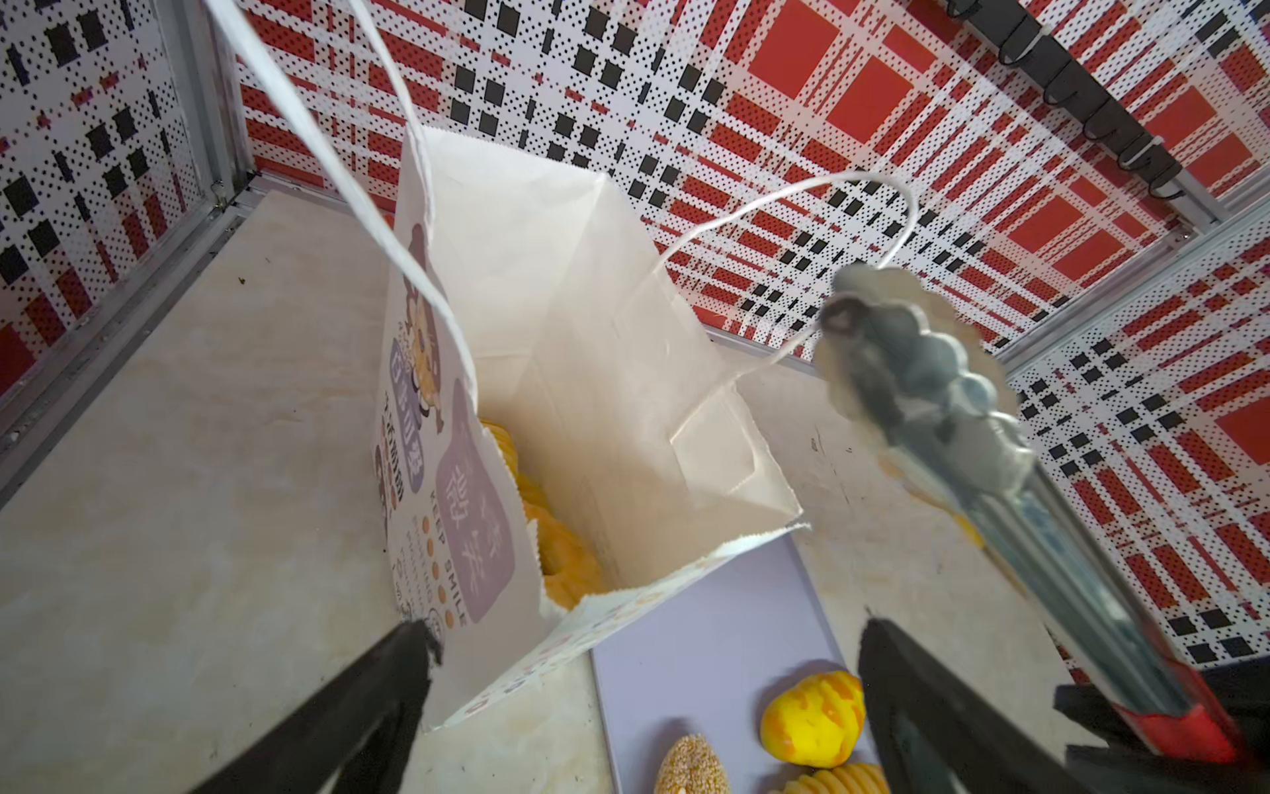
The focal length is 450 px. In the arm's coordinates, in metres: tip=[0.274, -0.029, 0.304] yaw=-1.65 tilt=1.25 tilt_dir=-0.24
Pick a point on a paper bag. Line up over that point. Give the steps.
Paper bag: at (592, 351)
Spot straight below the gripper: (447, 777)
Gap right in the picture ≈ 0.013 m
Gap up in the picture ≈ 0.191 m
Picture right, in the arm's axes = (cos(yaw), sin(yaw)) = (cos(-1.65), sin(-1.65)) = (-0.079, -0.997)
Picture up, in the arm's axes = (-sin(yaw), cos(yaw)) = (0.997, -0.079)
Move = gap right * picture right + gap up * picture up = 0.013 * (-0.079, -0.997) + 0.191 * (0.997, -0.079) = (0.189, -0.028) m
Target = tip + move = (0.274, -0.029) + (0.189, -0.028) = (0.463, -0.057) m
Length of the move = sqrt(0.189^2 + (-0.028)^2) = 0.191 m
Lined up to begin with (within 0.02 m)? 0.191 >= 0.02, so no
